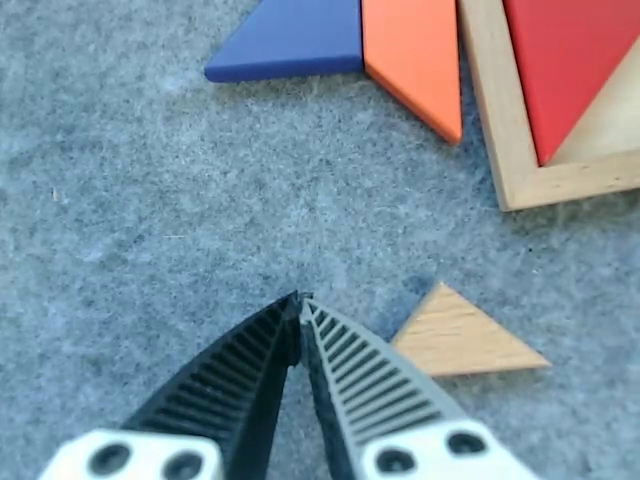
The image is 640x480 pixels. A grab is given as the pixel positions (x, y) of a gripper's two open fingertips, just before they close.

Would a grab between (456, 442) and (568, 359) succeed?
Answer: No

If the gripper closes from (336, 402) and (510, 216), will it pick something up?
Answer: No

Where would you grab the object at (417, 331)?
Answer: [[377, 421], [538, 254]]

